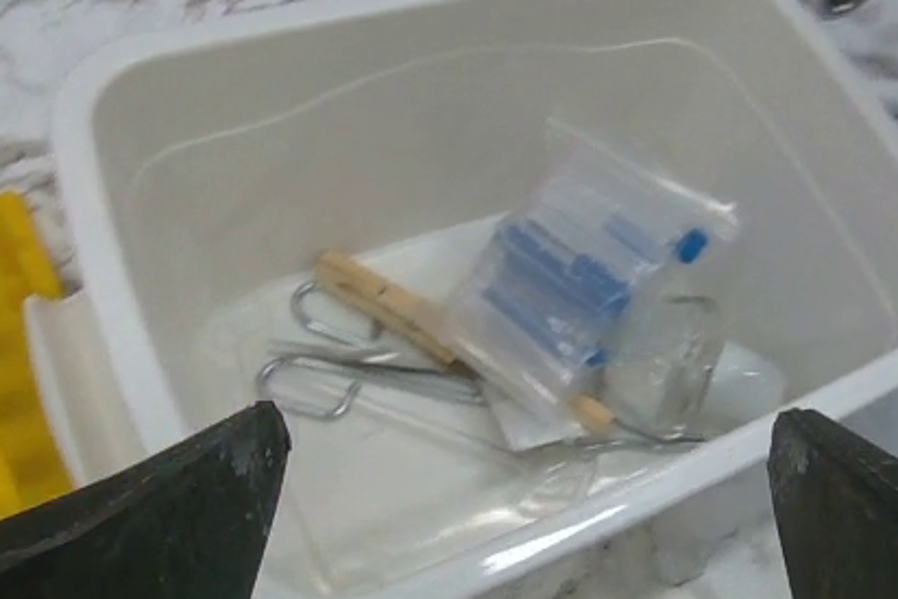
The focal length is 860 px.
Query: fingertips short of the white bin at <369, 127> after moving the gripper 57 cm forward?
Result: no
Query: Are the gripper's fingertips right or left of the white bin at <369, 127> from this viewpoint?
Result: right
